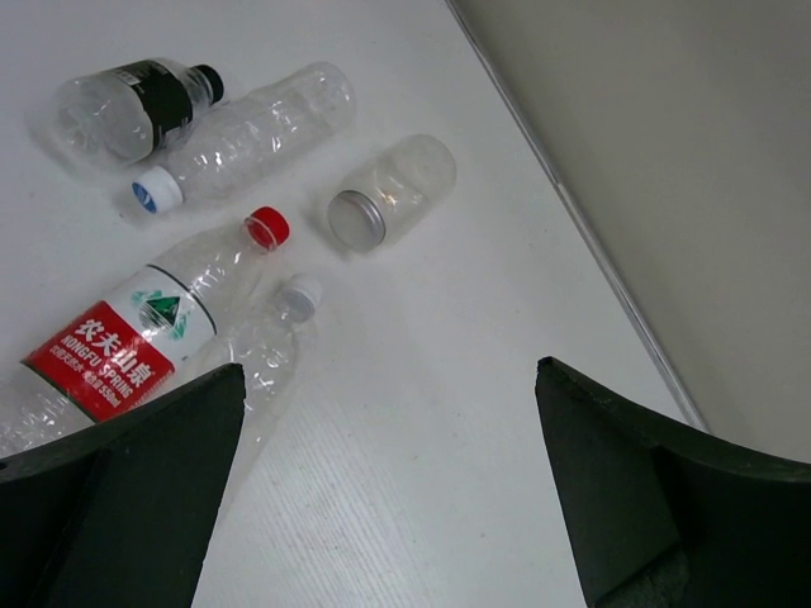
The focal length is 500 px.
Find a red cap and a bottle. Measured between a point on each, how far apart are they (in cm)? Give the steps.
Red cap: pixel (269, 227), depth ≈ 38.1 cm
Bottle: pixel (280, 120), depth ≈ 41.3 cm
Gap across the image ≈ 9.4 cm
Depth gap = 41.3 − 38.1 = 3.2 cm
Straight-line distance = √(gap across the image² + depth gap²) = √(9.4² + 3.2²) = 9.9 cm
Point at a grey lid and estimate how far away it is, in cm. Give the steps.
Location: (356, 222)
Edges: (341, 192), (370, 250)
Apparent size = √((370 − 341)² + (250 − 192)²) = 65 px
Physical size ≈ 5.4 cm
Depth = focal length × physical size ÷ apparent size = 500 × 5.4 ÷ 65 = 41.5 cm
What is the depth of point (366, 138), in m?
0.513
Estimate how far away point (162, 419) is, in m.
0.101
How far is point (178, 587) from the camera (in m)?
0.105
